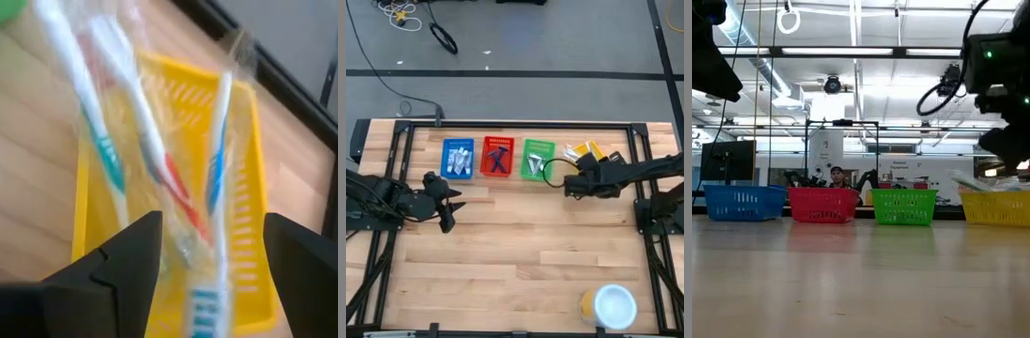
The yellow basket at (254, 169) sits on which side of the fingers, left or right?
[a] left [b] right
b
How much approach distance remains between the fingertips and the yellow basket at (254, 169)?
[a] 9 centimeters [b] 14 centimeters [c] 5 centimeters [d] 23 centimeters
a
